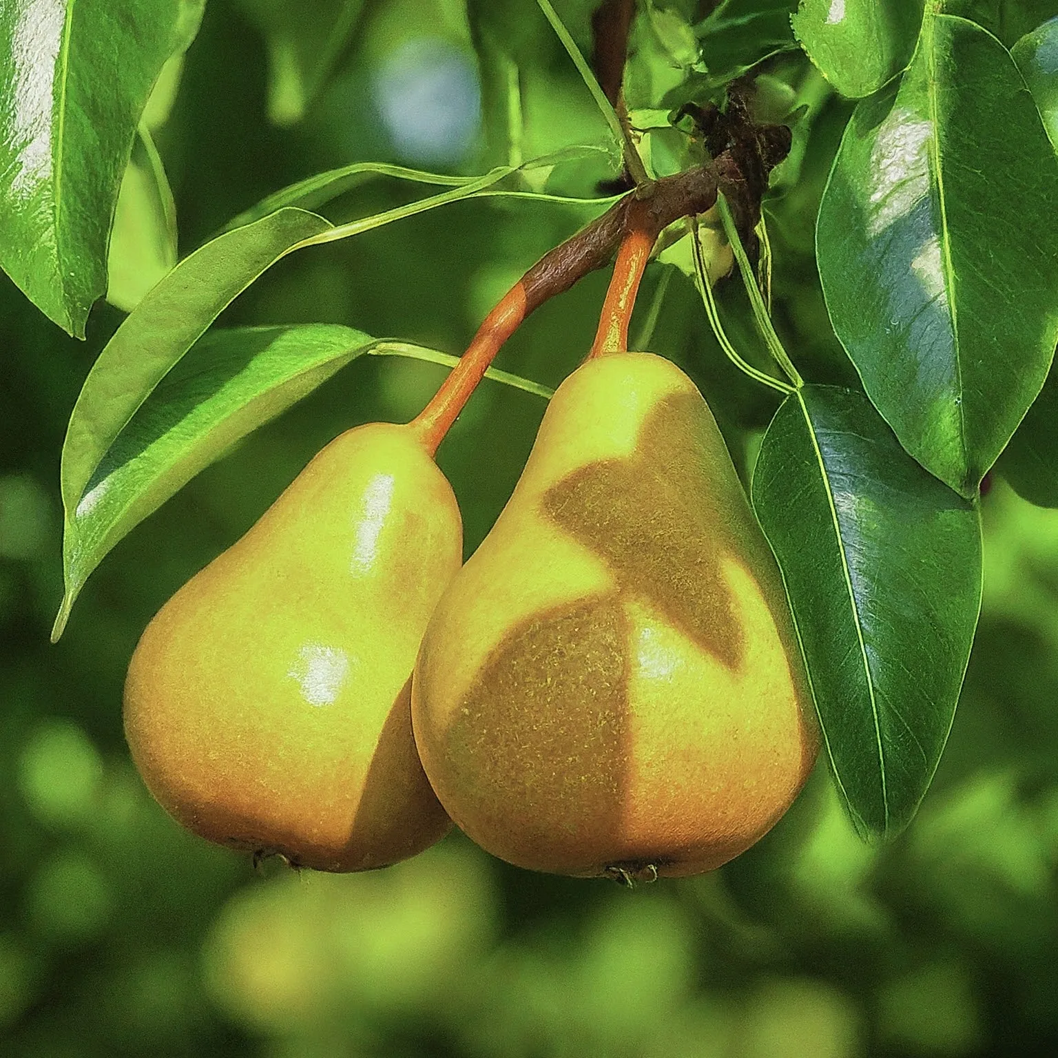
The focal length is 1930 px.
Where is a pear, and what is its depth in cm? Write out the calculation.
Position in the image: (619, 649)
Endpoints: (602, 873), (636, 353)
Size in pixels = √((636 − 602)² + (873 − 353)²) = 521 px
Physical size ≈ 8.9 cm
Distance from the camera = focal length × physical size / size in pixels = 1930 × 8.9 / 521 = 33.0 cm
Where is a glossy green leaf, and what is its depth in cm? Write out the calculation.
Position in the image: (209, 426)
Endpoints: (65, 535), (361, 333)
Size in pixels = √((361 − 65)² + (535 − 333)²) = 358 px
Physical size ≈ 6.7 cm
Distance from the camera = focal length × physical size / size in pixels = 1930 × 6.7 / 358 = 36.1 cm
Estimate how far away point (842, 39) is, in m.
0.327
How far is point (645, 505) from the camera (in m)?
0.341
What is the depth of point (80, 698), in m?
0.520
